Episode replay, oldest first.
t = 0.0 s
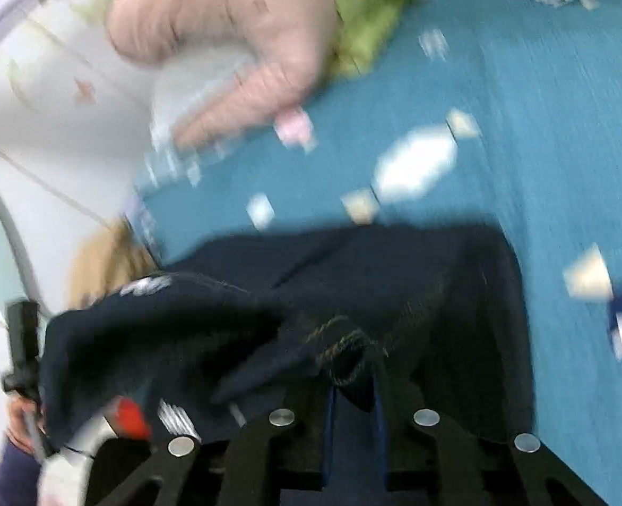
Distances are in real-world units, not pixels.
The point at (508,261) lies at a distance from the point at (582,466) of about 169 mm.
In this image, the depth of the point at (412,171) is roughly 349 mm.
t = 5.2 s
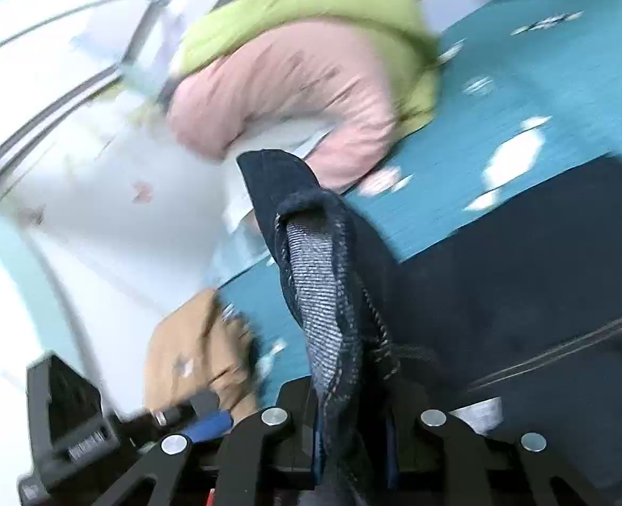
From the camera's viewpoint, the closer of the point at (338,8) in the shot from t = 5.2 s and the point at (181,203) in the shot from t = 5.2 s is the point at (338,8) in the shot from t = 5.2 s.
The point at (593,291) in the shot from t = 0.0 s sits 178 mm from the camera.
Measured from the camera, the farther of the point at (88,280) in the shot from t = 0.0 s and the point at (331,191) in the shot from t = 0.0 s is the point at (88,280) in the shot from t = 0.0 s.
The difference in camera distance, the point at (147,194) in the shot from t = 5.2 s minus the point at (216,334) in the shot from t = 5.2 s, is 505 mm.
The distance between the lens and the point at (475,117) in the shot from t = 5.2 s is 453 mm.
